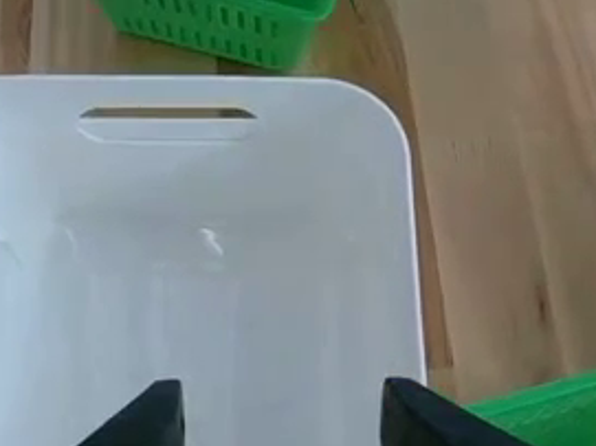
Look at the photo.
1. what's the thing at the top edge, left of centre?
a green basket with slots
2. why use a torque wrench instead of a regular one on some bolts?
It lets you tighten the bolt to a set torque so it's neither too loose nor overtightened.
3. Estimate depth: the smooth white rectangular plastic basket at pixel [163, 330].
27.8 centimeters
4. Give an estimate of the distance between the smooth white rectangular plastic basket at pixel [163, 330] and the point at [434, 161].
14.1 centimeters
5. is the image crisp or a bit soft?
a bit soft
6. Tell me which of the point at [34, 7] and the point at [119, 376] sits nearer to the lens.
the point at [119, 376]
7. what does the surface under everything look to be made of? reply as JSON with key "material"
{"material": "wood"}
